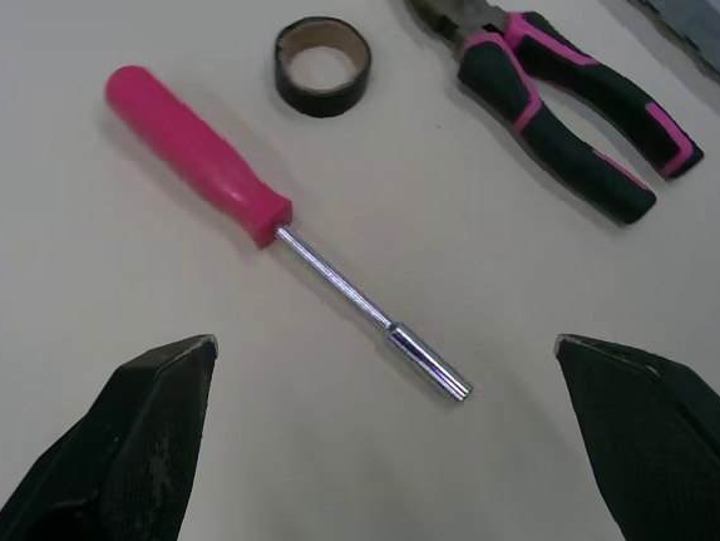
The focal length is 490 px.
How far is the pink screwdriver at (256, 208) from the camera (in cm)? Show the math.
True span ≈ 17.0 cm
Edge pixels: (113, 75), (463, 399)
Span in pixels = √((463 − 113)² + (399 − 75)²) = 477 px
Depth = focal length × true span / span in pixels = 490 × 17.0 / 477 = 17.5 cm
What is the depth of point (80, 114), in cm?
20.4
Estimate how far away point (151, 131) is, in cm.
17.6
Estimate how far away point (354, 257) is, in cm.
19.0
